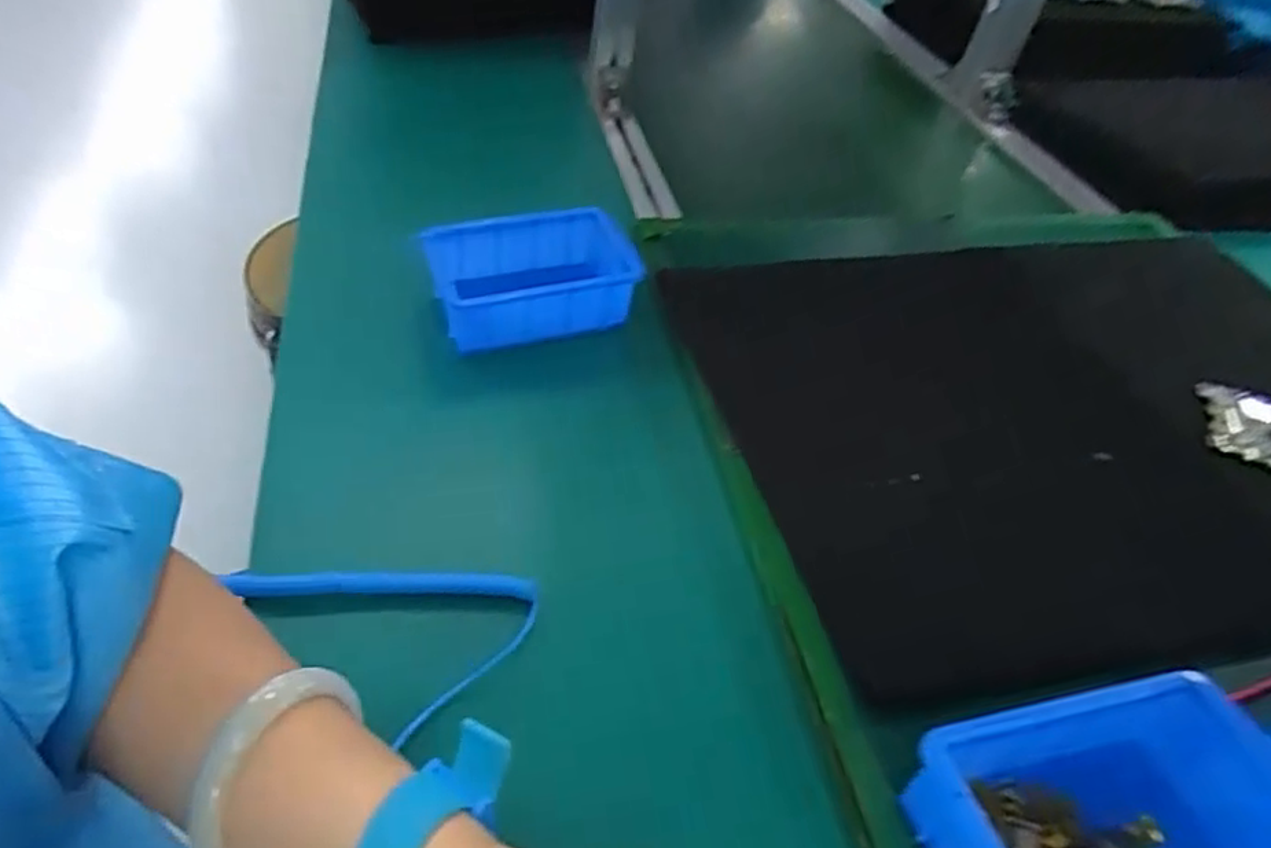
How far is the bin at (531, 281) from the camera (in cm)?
63.5
